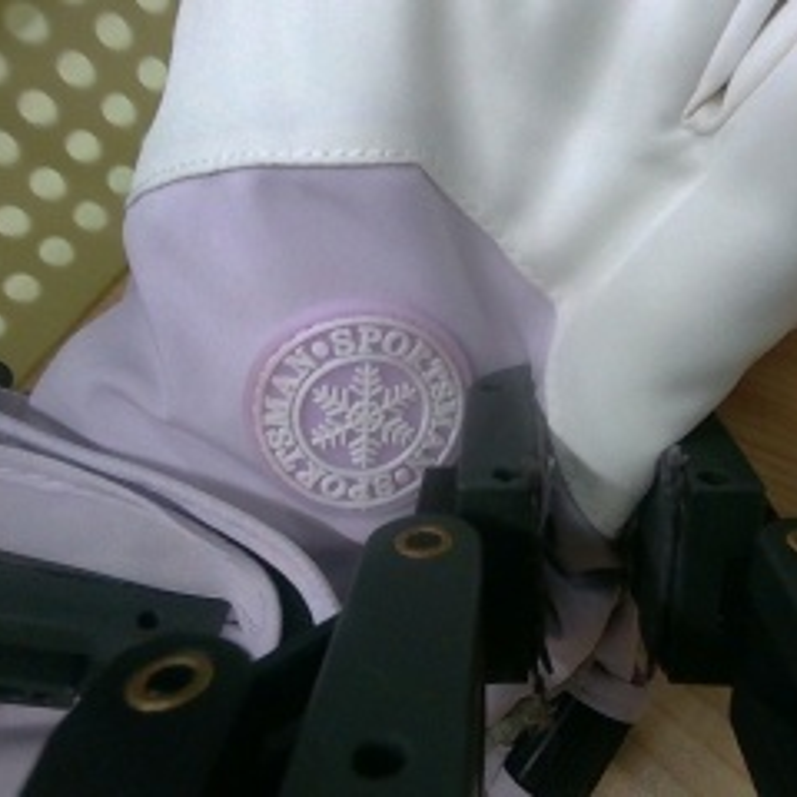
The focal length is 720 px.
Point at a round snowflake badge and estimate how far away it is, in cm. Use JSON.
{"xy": [360, 390], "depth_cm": 8.6}
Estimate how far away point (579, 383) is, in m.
0.086
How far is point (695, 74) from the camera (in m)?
0.076
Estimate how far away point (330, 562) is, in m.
0.093
